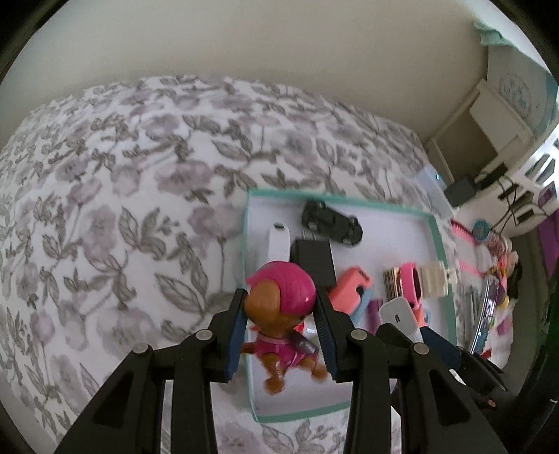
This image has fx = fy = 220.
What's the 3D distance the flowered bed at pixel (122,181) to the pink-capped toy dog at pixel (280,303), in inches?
approx. 10.3in
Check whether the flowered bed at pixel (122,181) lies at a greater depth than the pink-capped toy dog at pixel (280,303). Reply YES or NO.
YES
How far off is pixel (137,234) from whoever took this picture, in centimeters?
approx. 20.3cm
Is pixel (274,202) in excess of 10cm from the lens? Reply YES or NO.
YES
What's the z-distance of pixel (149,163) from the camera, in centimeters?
approx. 23.8cm
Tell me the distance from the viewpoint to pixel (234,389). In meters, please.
approx. 0.169m
